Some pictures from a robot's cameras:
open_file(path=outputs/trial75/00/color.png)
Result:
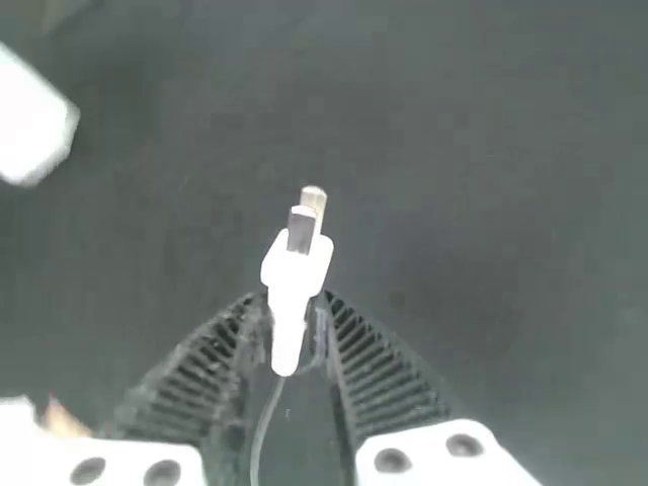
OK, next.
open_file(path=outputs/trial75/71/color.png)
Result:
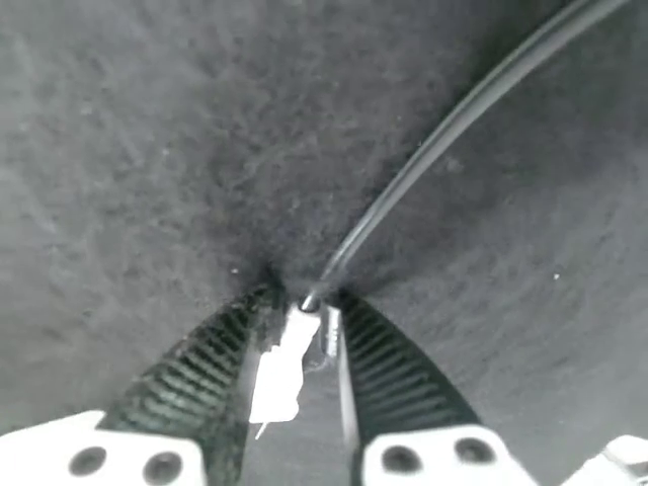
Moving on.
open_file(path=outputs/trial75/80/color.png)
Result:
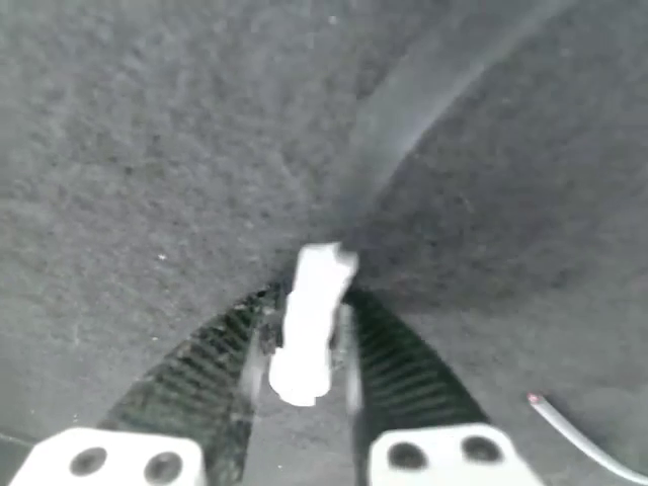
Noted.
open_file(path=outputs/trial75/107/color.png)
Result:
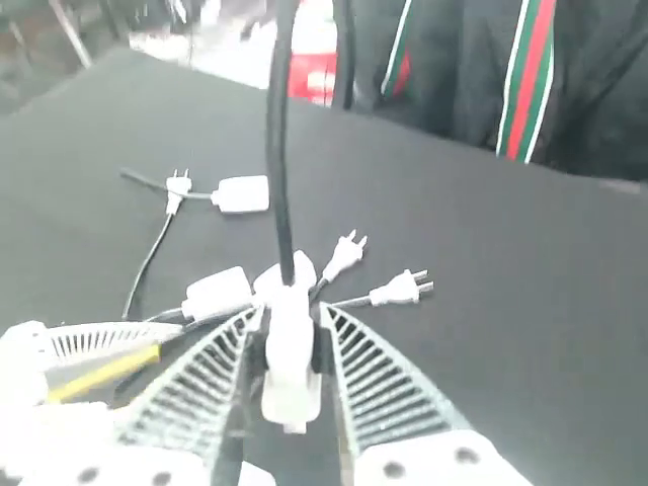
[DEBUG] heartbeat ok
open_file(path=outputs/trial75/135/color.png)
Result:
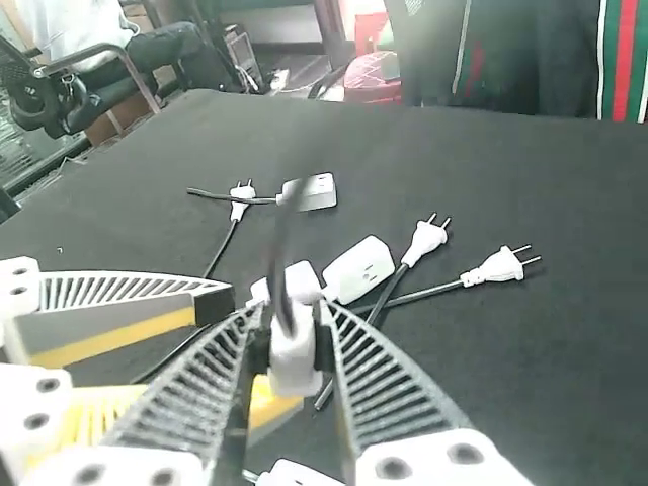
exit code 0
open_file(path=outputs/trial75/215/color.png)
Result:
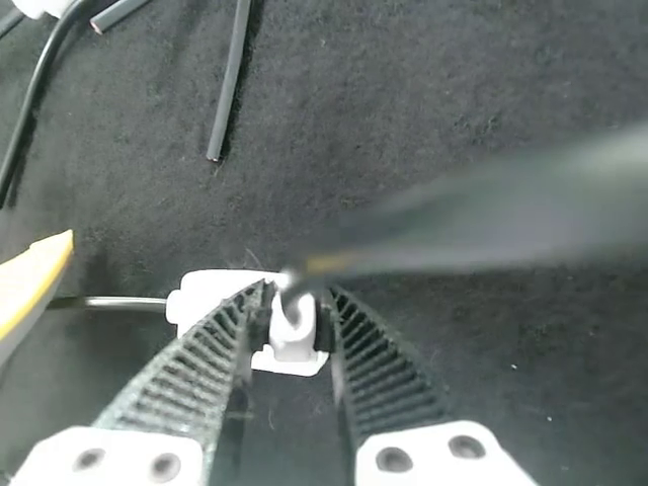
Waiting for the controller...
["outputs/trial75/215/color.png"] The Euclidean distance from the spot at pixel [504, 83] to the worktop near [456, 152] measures 23 mm.
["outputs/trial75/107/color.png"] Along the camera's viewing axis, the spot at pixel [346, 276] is 388 mm out.
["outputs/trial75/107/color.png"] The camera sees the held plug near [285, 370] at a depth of 120 mm.
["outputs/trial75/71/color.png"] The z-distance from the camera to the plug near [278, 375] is 129 mm.
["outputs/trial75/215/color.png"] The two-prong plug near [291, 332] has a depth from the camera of 119 mm.
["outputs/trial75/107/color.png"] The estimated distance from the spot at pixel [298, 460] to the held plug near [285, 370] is 215 mm.
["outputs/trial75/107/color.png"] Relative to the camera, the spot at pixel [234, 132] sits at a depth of 522 mm.
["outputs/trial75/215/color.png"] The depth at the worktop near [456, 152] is 138 mm.
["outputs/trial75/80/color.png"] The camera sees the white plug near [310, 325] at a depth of 114 mm.
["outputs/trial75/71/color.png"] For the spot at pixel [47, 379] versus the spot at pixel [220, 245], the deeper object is the spot at pixel [47, 379].
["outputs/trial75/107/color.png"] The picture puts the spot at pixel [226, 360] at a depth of 101 mm.
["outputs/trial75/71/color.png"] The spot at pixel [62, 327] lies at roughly 110 mm from the camera.
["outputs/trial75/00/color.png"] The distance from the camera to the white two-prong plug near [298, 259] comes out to 119 mm.
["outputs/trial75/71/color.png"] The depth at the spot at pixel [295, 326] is 117 mm.
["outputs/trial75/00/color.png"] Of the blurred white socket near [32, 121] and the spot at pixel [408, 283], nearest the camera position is the blurred white socket near [32, 121].
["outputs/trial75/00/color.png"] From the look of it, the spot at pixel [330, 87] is 239 mm from the camera.
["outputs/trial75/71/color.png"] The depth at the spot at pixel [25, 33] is 67 mm.
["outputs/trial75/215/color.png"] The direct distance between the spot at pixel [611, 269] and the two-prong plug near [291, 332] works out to 89 mm.
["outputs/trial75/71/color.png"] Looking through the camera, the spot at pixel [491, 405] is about 159 mm away.
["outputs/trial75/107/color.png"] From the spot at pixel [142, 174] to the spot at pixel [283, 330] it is 420 mm.
